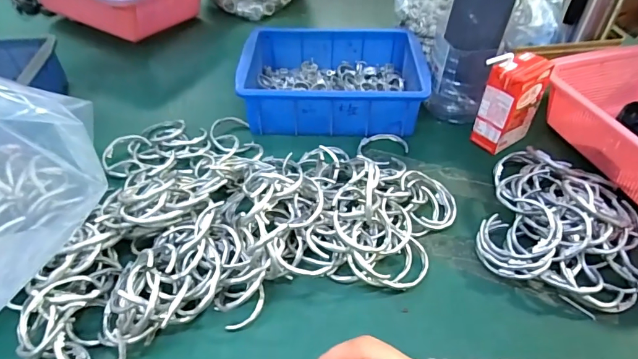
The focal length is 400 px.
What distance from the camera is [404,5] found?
60.9 centimetres

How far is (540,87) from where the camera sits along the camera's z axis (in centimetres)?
47.5

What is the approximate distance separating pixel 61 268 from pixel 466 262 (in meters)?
0.371

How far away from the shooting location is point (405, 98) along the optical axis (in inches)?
19.45

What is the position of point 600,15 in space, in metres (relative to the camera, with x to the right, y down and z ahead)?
(0.412, -0.240, 0.590)

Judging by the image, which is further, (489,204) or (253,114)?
(253,114)

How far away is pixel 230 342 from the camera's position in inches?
13.53

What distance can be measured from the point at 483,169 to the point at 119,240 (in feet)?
1.359

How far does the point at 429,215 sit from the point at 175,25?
1.905 feet

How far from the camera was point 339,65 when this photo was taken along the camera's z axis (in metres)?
0.629

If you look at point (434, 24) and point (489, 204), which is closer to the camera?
point (489, 204)

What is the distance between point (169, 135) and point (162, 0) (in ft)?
1.032

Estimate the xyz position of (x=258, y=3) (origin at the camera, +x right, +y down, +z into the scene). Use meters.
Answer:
(-0.115, -0.337, 0.772)

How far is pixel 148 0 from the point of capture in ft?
2.177

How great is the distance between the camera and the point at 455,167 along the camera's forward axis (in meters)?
0.500

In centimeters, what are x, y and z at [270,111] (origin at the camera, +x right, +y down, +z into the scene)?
(-6.2, -8.7, 51.6)

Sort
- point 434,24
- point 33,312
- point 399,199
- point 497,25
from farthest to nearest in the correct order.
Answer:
point 434,24 → point 497,25 → point 399,199 → point 33,312

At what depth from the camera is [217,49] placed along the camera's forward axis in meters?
0.717

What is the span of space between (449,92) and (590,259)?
0.267m

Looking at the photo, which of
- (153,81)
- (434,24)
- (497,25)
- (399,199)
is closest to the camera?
(399,199)

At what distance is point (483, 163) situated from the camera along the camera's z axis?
501mm

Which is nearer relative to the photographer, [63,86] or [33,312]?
[33,312]

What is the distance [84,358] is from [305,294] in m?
0.187
